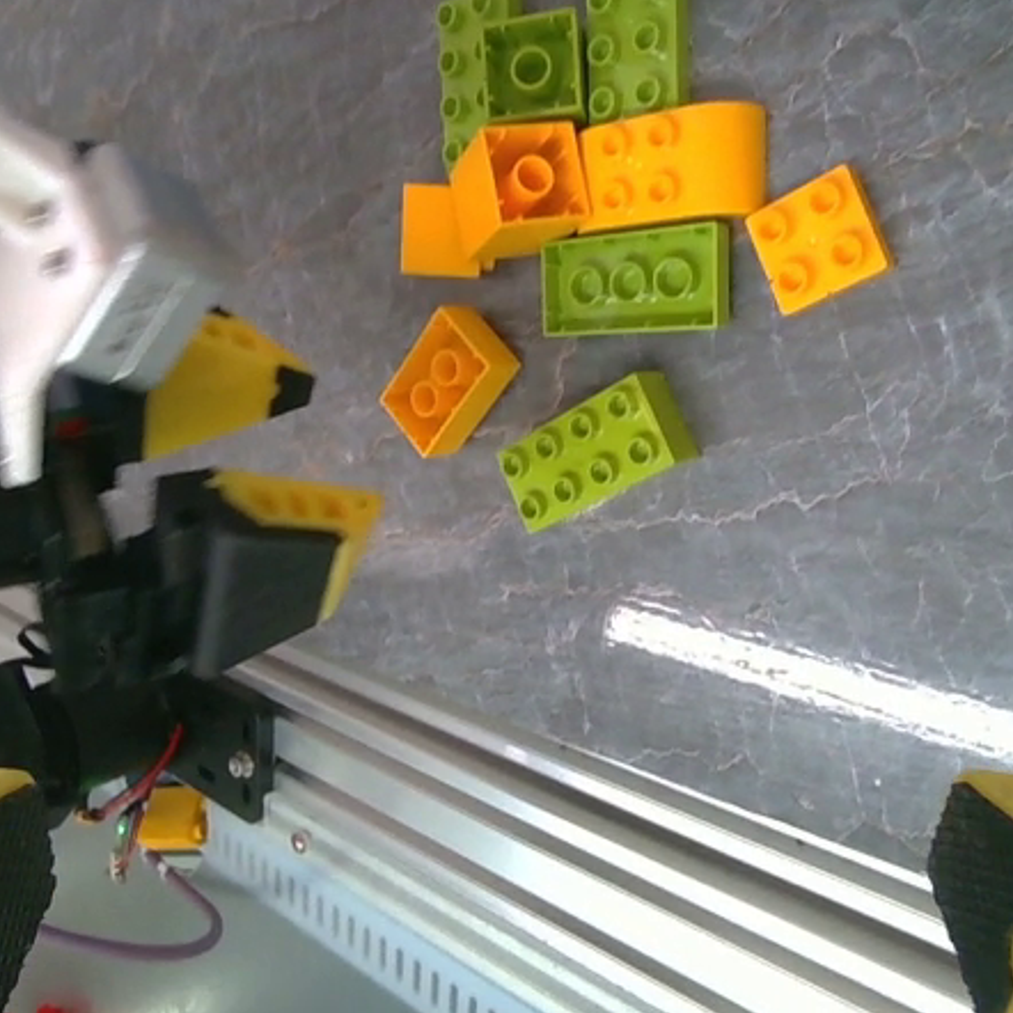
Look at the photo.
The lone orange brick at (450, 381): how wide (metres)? 0.037 metres
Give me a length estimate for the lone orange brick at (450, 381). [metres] 0.053 metres
